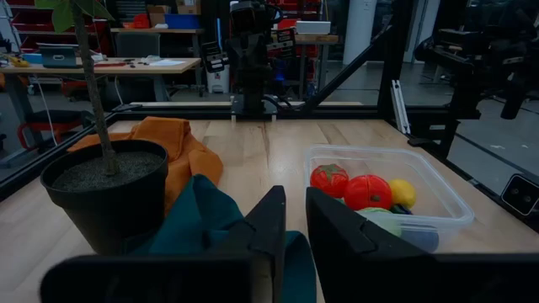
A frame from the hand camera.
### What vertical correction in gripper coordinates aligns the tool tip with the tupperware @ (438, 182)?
down by 8.6 cm

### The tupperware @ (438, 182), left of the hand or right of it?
right

